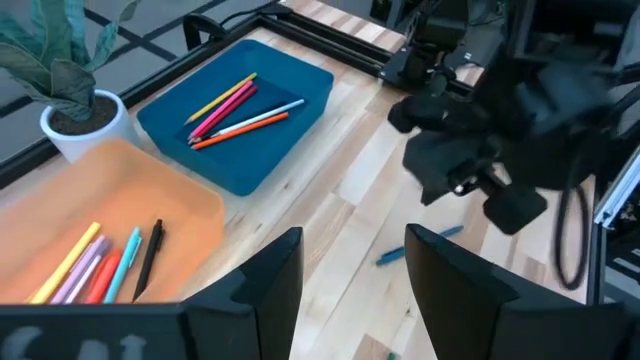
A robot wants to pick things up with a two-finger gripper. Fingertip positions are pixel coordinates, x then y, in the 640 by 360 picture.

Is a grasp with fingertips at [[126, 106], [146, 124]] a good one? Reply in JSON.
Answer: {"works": false, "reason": "finger_hits_object"}

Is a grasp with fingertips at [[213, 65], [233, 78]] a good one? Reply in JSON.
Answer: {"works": true}

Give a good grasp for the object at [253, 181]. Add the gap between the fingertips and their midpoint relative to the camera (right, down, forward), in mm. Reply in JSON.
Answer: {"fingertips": [[256, 157], [266, 190]], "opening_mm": 59, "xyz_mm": [-87, -14, 457]}

